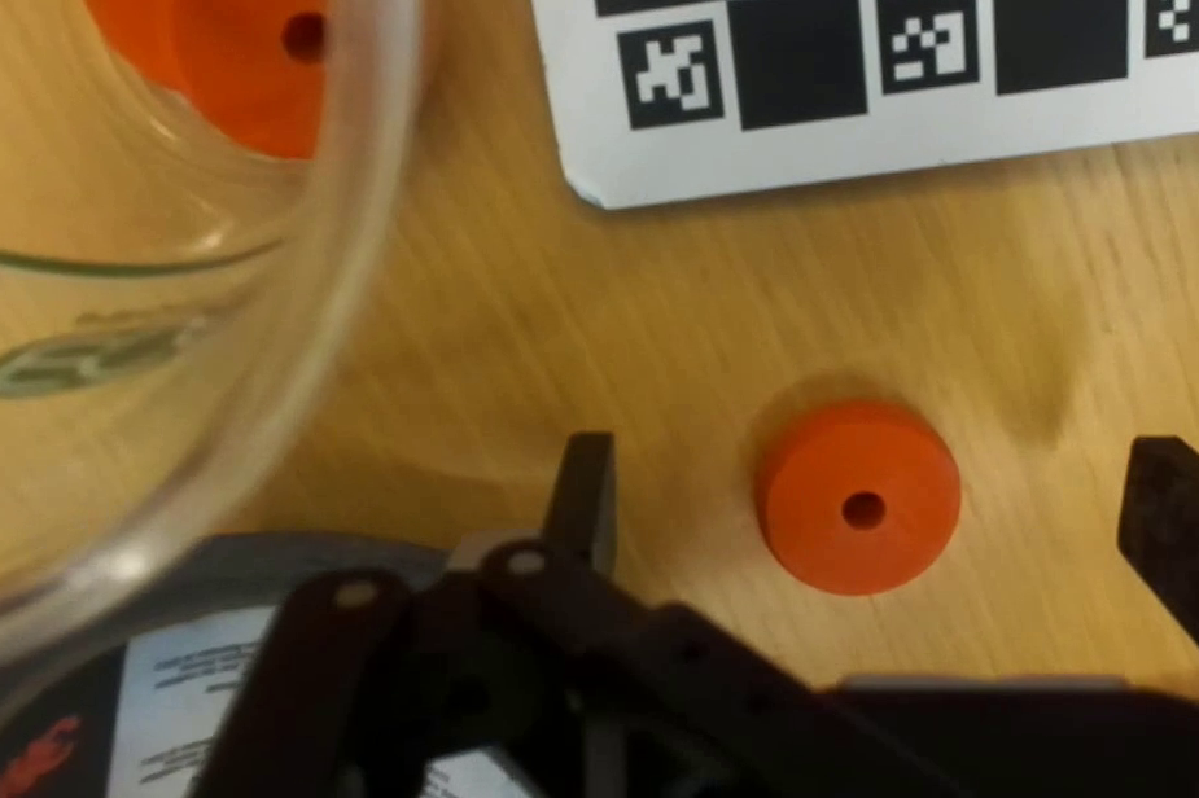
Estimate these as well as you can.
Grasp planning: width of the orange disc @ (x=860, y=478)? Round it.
4 cm.
